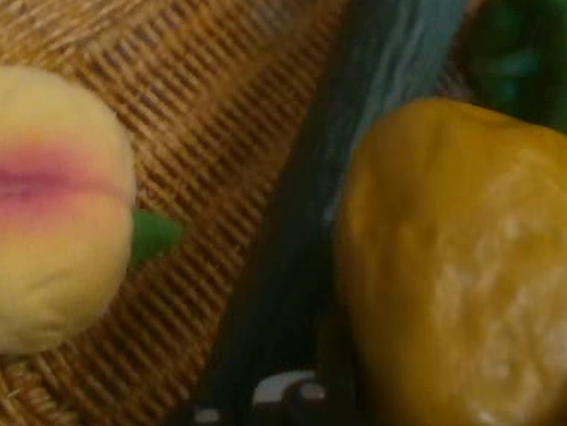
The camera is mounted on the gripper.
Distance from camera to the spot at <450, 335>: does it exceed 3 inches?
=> Yes.
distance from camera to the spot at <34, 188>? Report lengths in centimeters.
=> 25.0 centimeters.
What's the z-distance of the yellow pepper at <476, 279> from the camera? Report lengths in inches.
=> 5.8 inches.
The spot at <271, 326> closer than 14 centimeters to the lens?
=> No.
